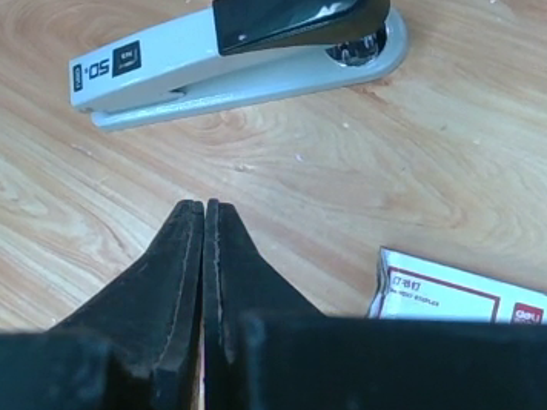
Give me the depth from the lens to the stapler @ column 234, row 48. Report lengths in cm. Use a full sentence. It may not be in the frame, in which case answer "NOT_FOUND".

The estimated depth of the stapler @ column 234, row 48 from the camera is 25.6 cm.

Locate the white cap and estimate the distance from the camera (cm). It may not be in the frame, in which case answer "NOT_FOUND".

NOT_FOUND

